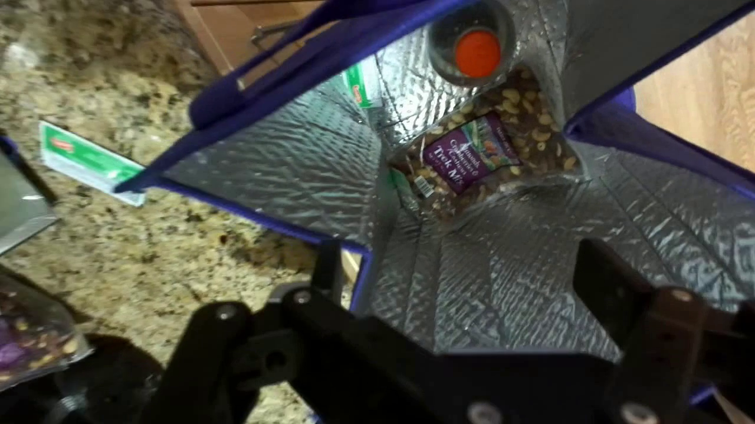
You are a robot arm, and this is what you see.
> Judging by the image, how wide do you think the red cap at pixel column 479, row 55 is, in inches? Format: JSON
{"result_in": 1.9}
